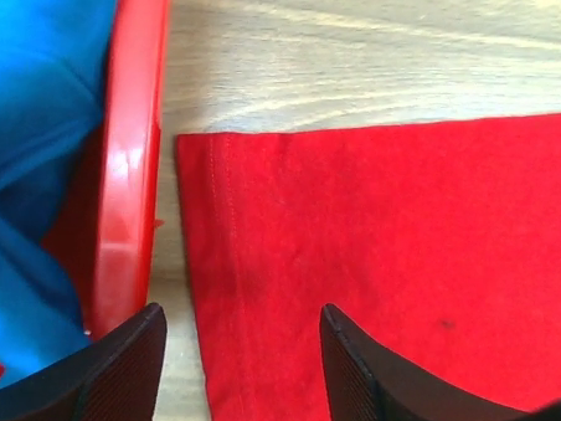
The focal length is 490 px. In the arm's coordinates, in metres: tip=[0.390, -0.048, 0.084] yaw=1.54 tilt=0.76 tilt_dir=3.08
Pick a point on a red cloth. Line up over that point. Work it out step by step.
Red cloth: pixel (487, 245)
Where the gripper would land: (241, 279)
Gap right in the picture ≈ 0.110 m
Gap up in the picture ≈ 0.014 m
Picture right, in the arm's axes = (cos(yaw), sin(yaw)) = (cos(1.54), sin(1.54)) = (0.031, 1.000)
Picture up, in the arm's axes = (-sin(yaw), cos(yaw)) = (-1.000, 0.031)
Move = gap right * picture right + gap up * picture up = 0.110 * (0.031, 1.000) + 0.014 * (-1.000, 0.031) = (-0.011, 0.110) m
Goal = tip + move = (0.390, -0.048) + (-0.011, 0.110) = (0.379, 0.062) m
Distance to move = sqrt((-0.011)^2 + 0.110^2) = 0.111 m
Lined up before moving (within 0.02 m)? 0.111 >= 0.02, so no
